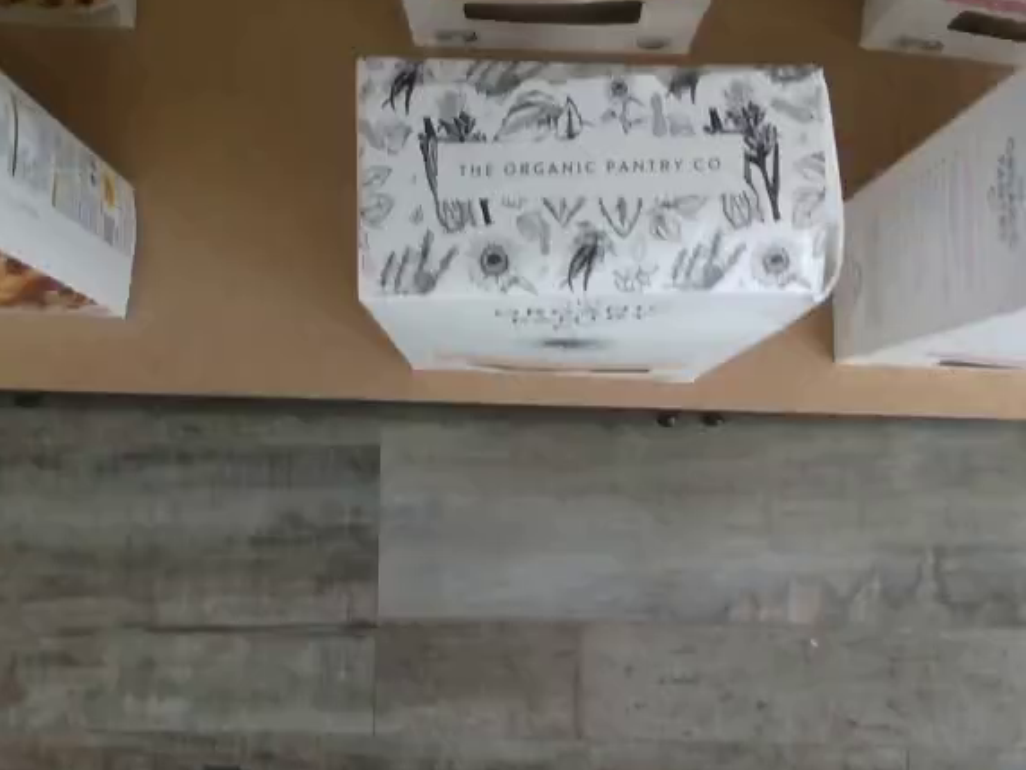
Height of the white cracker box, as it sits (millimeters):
193
